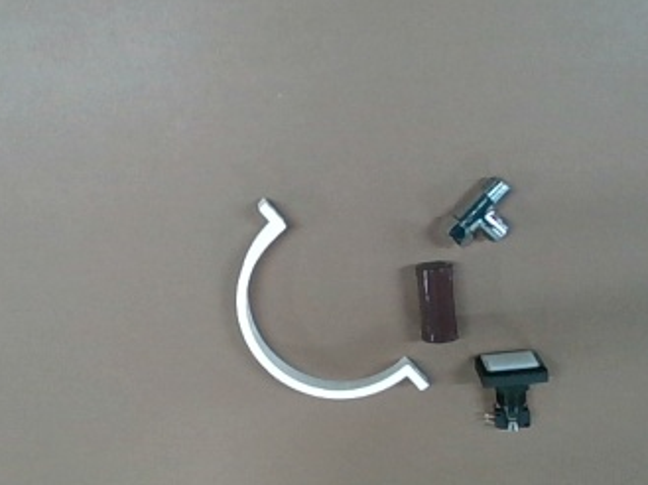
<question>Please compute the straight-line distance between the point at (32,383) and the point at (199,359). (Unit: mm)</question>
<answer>150 mm</answer>
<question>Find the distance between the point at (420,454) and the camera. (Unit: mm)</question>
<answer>Its depth is about 654 mm.</answer>
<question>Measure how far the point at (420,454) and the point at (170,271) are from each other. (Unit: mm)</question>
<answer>Close to 262 mm.</answer>
